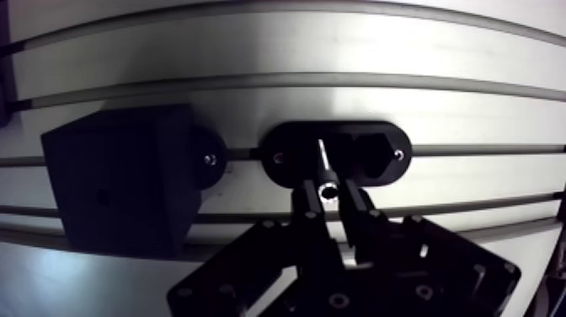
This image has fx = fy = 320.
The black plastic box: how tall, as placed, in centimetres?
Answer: 7.0
